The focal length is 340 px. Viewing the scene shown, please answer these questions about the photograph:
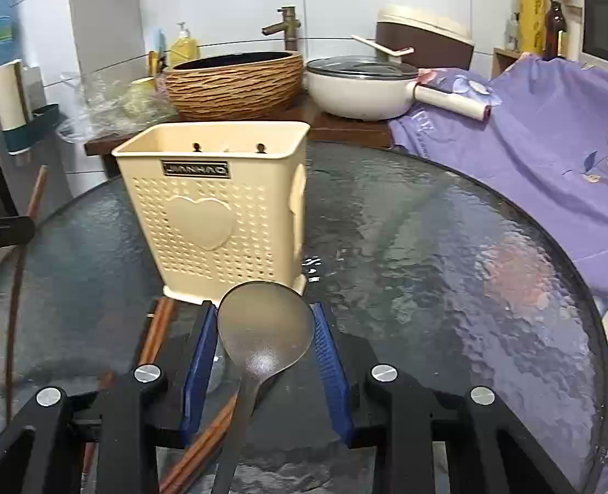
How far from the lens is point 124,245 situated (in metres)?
0.387

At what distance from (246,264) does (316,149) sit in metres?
0.409

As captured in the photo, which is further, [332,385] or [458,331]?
[458,331]

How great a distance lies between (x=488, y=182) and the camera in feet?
1.954

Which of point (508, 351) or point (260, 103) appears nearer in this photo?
point (508, 351)

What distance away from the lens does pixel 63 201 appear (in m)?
0.871

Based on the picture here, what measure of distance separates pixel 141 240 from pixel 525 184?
671 millimetres

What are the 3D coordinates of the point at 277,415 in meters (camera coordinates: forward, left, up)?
(0.223, 0.016, -0.122)

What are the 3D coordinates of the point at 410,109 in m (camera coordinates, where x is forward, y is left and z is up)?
(0.721, -0.259, 0.315)

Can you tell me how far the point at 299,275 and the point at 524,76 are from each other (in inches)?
36.48

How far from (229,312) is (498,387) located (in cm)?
23.2

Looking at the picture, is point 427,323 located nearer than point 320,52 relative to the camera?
Yes

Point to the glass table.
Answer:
(455, 263)

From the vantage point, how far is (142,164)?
225mm

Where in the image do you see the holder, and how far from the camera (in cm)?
(219, 207), 23.7 cm

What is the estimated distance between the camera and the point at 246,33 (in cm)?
96.1

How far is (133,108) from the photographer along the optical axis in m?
0.757

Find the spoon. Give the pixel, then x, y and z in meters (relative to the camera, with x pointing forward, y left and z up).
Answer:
(264,333), at (0.126, 0.015, -0.034)

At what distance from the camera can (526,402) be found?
210 millimetres

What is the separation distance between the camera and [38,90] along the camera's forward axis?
665 millimetres
